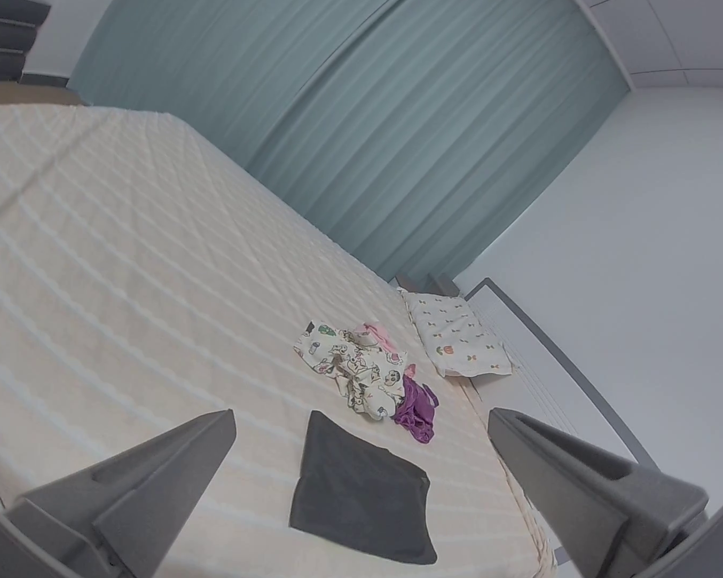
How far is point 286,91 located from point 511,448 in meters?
1.86

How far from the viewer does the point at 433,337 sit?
1270mm

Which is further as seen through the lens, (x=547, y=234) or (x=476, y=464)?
(x=547, y=234)

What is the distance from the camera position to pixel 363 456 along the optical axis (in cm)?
50.1

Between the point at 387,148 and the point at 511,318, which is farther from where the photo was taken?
the point at 387,148

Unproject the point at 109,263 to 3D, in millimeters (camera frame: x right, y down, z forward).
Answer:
(-451, -42, 388)

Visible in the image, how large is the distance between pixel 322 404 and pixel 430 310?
1.06m

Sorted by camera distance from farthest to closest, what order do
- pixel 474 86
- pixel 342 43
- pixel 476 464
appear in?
pixel 474 86 > pixel 342 43 > pixel 476 464

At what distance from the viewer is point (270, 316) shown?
2.121 feet

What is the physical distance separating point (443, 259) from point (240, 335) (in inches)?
67.45

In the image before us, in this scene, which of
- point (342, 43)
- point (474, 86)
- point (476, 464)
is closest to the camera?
point (476, 464)

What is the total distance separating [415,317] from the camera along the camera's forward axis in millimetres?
1432

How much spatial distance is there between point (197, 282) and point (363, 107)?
1.47 meters

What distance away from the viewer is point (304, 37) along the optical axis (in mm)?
1247

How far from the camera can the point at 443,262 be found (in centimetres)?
199.9

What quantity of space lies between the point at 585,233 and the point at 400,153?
3.902 ft

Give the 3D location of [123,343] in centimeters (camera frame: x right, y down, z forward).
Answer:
(-35.1, 8.4, 32.7)

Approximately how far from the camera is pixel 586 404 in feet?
2.66

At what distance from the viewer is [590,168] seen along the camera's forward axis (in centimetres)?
144.9

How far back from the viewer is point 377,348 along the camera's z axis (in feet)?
2.49

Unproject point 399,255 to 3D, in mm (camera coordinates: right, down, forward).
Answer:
(267, -234, 1941)

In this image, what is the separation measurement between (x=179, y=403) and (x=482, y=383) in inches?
50.75

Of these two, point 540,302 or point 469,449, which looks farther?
point 540,302
